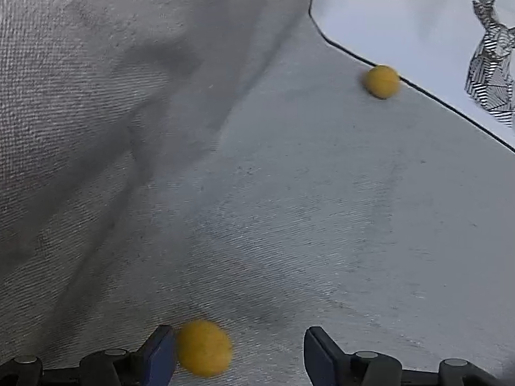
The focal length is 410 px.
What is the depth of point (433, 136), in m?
0.288
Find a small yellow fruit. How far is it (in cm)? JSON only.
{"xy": [203, 347], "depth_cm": 18.5}
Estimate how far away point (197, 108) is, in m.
0.225
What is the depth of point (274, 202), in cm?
24.5
